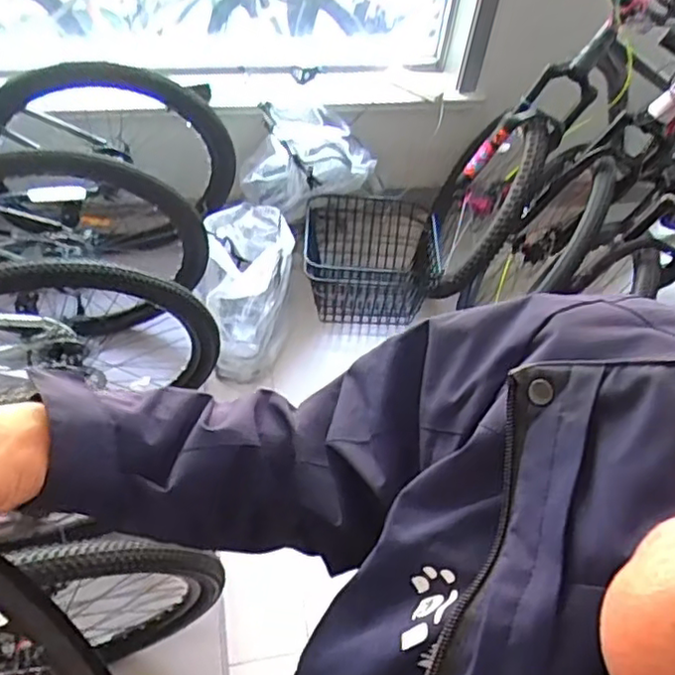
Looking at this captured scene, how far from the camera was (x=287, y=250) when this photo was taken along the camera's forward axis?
1.679 m

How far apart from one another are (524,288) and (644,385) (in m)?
1.573

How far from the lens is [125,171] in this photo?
4.462 ft

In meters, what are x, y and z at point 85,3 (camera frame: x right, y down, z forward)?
(-0.826, -1.097, 2.162)

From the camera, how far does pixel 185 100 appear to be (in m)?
1.544

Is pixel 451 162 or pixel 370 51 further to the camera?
pixel 370 51

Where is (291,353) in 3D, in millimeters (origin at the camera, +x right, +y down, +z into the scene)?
(-135, 48, 1930)

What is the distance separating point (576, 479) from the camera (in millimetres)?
251

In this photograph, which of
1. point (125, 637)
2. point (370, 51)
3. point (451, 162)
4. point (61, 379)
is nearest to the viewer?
point (61, 379)

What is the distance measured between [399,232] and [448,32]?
0.551 metres

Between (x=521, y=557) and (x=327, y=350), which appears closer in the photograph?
(x=521, y=557)

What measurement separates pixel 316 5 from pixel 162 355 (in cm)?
114.1

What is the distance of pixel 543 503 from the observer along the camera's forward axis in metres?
0.260

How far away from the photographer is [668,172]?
1783 mm

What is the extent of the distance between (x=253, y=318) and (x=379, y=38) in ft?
3.287

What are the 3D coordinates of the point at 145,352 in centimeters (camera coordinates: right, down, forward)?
(-43.8, 3.5, 150.3)

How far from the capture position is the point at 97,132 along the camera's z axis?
1672 mm

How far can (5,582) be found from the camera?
15.46 inches

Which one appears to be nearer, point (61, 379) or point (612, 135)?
point (61, 379)

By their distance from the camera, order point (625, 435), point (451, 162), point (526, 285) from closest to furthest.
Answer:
point (625, 435) < point (526, 285) < point (451, 162)

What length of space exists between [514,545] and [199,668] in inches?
48.50

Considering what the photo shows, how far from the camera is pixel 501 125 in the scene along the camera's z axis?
5.287ft

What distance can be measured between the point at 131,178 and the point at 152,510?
1.106 meters
